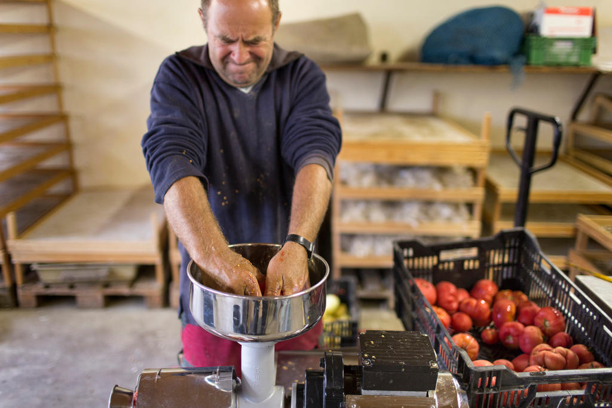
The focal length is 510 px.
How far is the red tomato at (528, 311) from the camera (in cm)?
153.5
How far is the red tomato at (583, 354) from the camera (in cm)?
130.8
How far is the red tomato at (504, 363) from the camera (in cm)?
131.2
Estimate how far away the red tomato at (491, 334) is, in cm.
155.1
